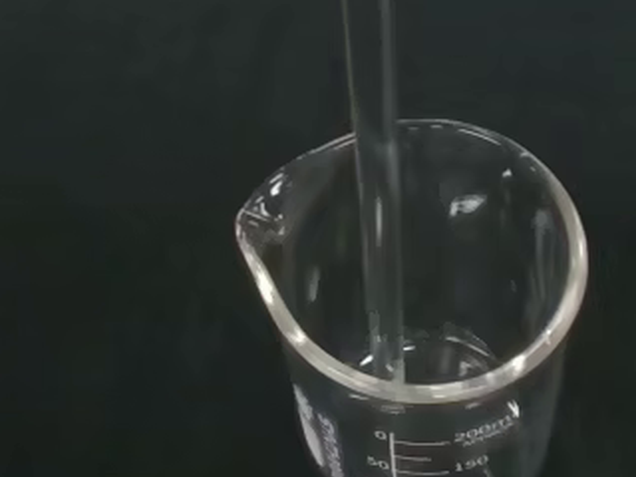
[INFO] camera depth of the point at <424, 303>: 31.6 centimetres
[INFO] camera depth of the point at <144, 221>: 38.3 centimetres
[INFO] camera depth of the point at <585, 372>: 34.4 centimetres
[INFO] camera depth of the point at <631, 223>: 36.9 centimetres
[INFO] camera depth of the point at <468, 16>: 41.9 centimetres
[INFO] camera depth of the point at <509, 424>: 26.3 centimetres
